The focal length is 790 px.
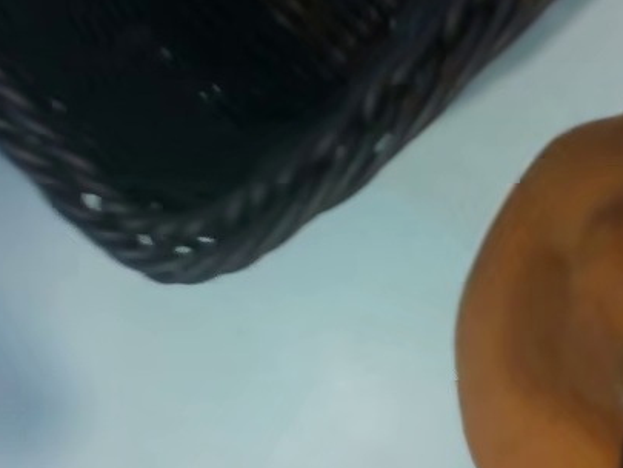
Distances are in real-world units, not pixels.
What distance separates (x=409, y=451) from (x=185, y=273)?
0.439 feet

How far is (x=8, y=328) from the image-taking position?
32.6 cm

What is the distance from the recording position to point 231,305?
0.30m

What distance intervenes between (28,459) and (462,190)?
0.21m

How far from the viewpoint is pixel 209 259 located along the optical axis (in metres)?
0.19

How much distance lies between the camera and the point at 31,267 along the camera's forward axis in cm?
32.0

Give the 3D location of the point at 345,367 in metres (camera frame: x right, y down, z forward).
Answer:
(0.013, 0.049, 0.291)

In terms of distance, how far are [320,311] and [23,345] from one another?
0.12 metres

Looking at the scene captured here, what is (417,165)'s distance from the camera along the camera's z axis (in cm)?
27.5

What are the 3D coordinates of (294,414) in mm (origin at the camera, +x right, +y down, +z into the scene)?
(-6, 68, 298)

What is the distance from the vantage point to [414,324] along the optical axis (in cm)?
28.2

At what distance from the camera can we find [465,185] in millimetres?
271

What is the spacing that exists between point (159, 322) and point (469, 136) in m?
0.14

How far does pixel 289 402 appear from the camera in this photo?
0.978ft
